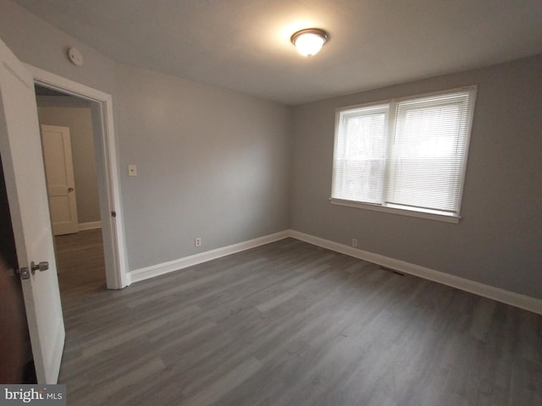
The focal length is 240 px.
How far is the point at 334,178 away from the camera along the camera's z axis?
4.05 meters

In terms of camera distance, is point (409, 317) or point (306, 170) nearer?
point (409, 317)

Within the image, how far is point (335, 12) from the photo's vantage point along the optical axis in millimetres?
1696

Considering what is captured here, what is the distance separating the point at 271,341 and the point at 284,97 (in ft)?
11.6

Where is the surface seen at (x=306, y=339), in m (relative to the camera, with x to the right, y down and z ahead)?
(0.31, 1.17, 2.03)

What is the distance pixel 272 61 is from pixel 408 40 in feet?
4.20

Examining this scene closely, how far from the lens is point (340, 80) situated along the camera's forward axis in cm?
311

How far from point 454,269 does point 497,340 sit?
1002mm

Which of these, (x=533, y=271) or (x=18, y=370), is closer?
(x=18, y=370)

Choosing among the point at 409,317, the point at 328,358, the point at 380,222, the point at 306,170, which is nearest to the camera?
the point at 328,358

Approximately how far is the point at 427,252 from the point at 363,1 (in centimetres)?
291

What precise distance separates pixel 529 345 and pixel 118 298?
3.88 meters

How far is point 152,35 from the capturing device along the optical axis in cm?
204

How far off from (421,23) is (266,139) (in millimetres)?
2686

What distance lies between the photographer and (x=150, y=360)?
1.78m

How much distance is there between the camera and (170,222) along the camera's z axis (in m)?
3.20

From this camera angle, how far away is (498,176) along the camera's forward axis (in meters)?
2.58

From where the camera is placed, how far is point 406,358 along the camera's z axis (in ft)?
6.08

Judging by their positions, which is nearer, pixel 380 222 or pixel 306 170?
pixel 380 222

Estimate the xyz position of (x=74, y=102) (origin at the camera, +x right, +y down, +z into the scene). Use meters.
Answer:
(-3.86, -1.97, 4.65)

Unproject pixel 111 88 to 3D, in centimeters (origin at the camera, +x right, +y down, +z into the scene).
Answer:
(-170, -122, 252)

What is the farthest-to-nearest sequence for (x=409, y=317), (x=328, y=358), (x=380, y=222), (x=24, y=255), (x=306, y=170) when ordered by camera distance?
(x=306, y=170)
(x=380, y=222)
(x=409, y=317)
(x=328, y=358)
(x=24, y=255)

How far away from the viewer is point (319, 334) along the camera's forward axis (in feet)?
6.87
